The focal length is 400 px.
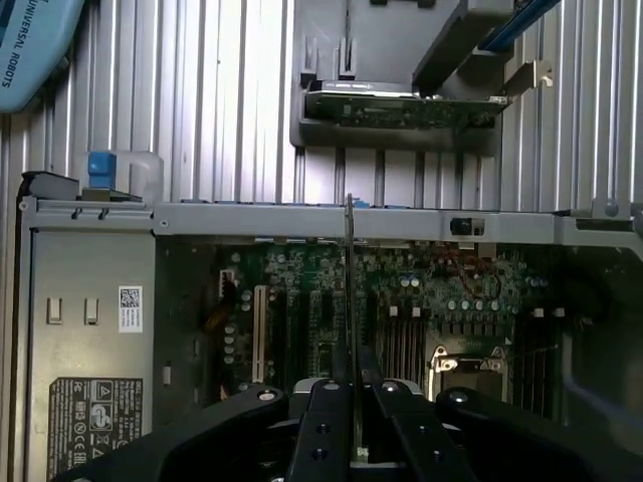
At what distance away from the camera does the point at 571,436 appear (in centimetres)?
8.4

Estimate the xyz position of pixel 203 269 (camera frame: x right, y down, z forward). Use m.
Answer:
(-0.095, 0.020, 0.322)

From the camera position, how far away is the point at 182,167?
0.378 meters

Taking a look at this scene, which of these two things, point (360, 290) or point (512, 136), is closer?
point (360, 290)

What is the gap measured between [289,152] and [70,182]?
0.195 m

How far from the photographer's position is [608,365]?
32.5 centimetres

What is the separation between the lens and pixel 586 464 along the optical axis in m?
0.075

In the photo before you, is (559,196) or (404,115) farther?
(559,196)

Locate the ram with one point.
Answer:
(348, 292)

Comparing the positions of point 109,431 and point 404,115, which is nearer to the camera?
point 109,431

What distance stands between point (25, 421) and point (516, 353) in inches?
15.16

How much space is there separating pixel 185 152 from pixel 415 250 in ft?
0.782

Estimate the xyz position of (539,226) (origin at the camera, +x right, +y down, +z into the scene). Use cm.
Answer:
(12.4, -1.1, 22.3)

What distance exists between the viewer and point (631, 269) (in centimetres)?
29.7

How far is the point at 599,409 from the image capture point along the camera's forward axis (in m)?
0.331

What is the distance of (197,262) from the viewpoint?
0.987 ft

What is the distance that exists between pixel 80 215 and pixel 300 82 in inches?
9.43

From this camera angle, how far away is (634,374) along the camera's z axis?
299mm
